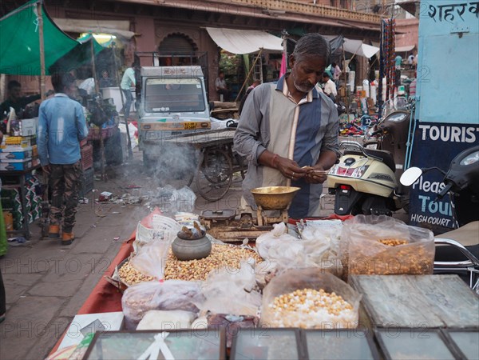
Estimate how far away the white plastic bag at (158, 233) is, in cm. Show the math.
Edge pixels: (135, 237), (180, 225)
Real size: about 25.5 cm
Apparent size = sqrt((180 - 135)^2 + (237 - 225)^2) = 47 px
Focal length: about 440 px
Depth = focal length * real size / apparent size = 440 * 25.5 / 47 = 238.7 cm
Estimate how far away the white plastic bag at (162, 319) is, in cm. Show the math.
Edge pixels: (140, 320), (194, 319)
Real size: about 19.3 cm
Apparent size = sqrt((194 - 140)^2 + (320 - 319)^2) = 54 px
Depth = focal length * real size / apparent size = 440 * 19.3 / 54 = 157.3 cm
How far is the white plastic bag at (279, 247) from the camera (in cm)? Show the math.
Edge pixels: (266, 232), (298, 266)
Real size: about 21.4 cm
Apparent size = sqrt((298 - 266)^2 + (266 - 232)^2) = 47 px
Depth = focal length * real size / apparent size = 440 * 21.4 / 47 = 200.3 cm
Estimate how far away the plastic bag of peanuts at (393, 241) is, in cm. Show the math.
Edge pixels: (340, 245), (435, 245)
Real size: about 38.0 cm
Apparent size = 435 - 340 = 95 px
Depth = focal length * real size / apparent size = 440 * 38.0 / 95 = 176.0 cm
